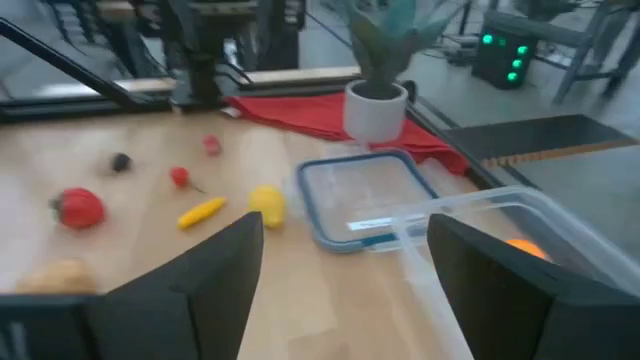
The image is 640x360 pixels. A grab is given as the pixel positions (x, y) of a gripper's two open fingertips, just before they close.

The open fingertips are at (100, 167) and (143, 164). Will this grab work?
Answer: Yes

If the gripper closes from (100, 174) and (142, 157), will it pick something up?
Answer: Yes

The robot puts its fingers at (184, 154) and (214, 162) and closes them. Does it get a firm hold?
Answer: No

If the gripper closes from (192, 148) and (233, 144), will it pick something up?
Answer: Yes

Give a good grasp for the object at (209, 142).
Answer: [[198, 150], [227, 145]]

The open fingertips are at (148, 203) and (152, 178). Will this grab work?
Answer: No

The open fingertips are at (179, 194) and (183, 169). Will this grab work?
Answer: Yes

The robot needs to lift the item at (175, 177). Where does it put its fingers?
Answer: [[164, 195], [195, 168]]

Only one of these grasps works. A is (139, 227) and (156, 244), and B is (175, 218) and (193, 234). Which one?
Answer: B

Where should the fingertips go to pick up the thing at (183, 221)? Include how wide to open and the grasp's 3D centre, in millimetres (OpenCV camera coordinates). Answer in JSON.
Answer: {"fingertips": [[187, 204], [220, 223]], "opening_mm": 58, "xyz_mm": [-138, 42, 388]}

